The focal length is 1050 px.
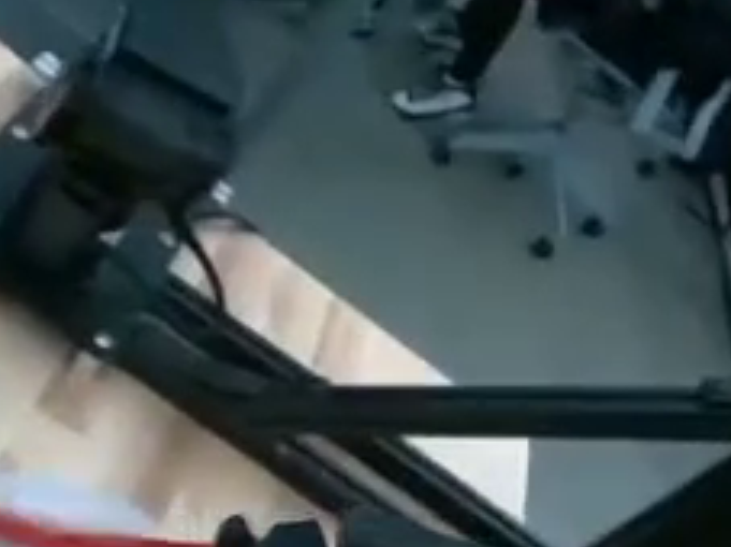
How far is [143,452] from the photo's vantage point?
57.9 centimetres

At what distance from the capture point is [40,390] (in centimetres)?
55.7

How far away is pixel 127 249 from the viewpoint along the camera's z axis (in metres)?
0.55

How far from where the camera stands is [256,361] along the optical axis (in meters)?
0.67

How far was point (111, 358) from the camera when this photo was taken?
584mm

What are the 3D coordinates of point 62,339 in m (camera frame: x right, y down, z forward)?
(-0.178, 0.038, 0.593)

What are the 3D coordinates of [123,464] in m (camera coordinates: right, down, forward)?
(-0.135, 0.106, 0.563)

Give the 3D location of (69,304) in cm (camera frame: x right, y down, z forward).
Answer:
(-16.5, 1.7, 56.5)

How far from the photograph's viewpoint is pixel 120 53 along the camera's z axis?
50.4 centimetres

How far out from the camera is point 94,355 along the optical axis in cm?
58.2

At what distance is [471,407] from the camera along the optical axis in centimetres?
57.6

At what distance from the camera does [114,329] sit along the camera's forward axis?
57.4 centimetres
